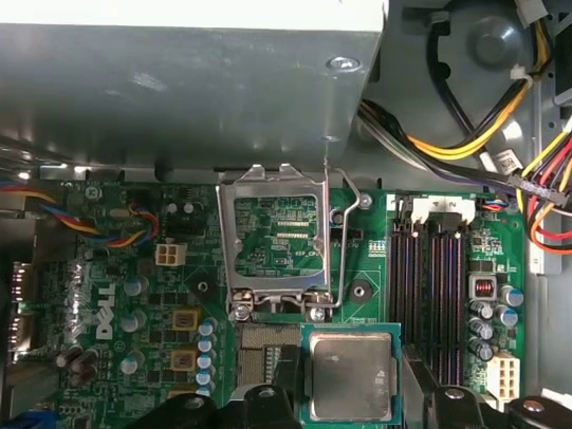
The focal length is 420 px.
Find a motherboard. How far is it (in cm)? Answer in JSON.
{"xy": [141, 325], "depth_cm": 19.7}
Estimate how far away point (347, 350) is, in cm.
15.8
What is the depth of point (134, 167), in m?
0.212
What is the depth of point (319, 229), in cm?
18.6
